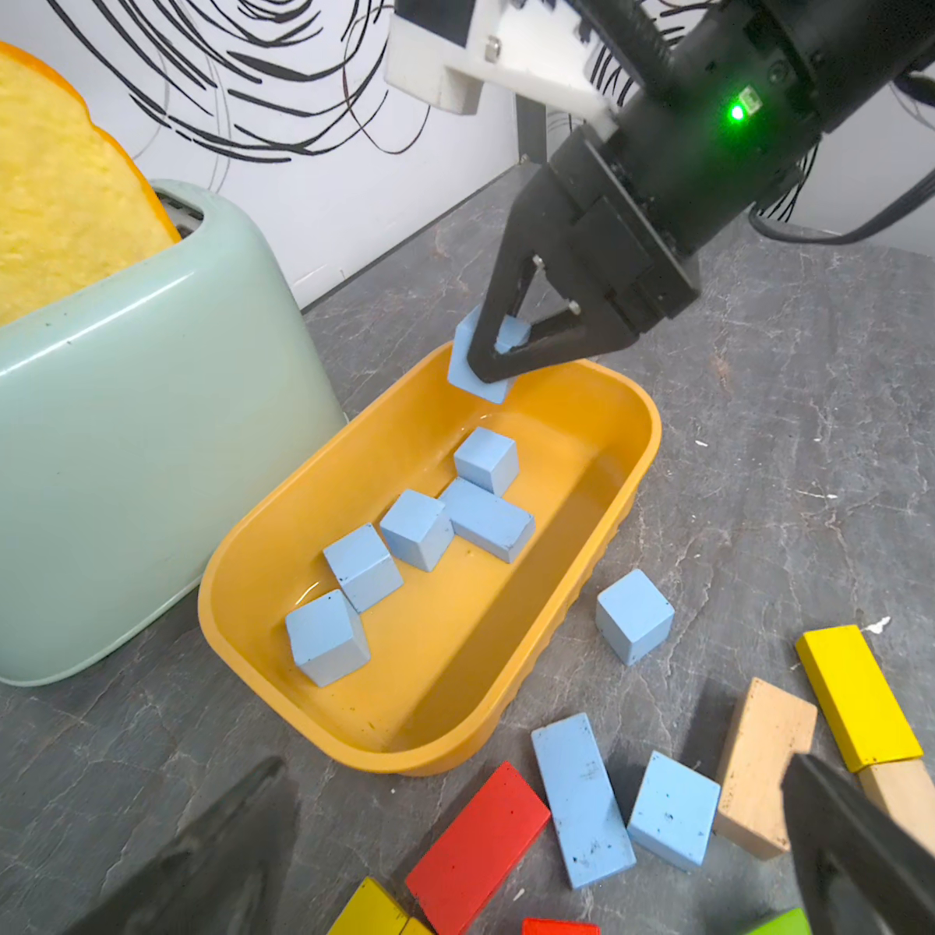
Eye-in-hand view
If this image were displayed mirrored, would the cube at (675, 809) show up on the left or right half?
left
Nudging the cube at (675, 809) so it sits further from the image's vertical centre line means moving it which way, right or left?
right
